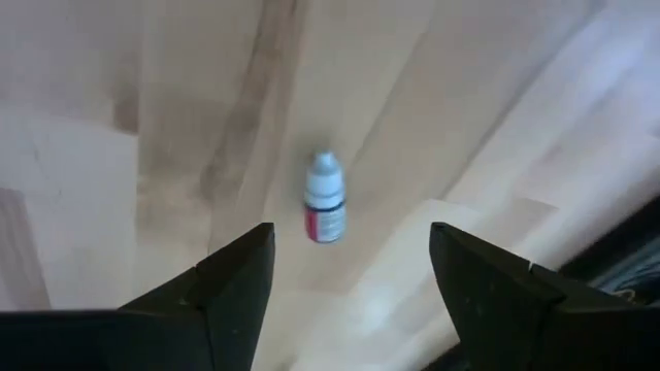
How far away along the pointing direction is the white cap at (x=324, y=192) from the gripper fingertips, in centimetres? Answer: Approximately 3.4 cm.
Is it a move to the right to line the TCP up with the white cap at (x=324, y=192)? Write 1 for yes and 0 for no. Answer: 0
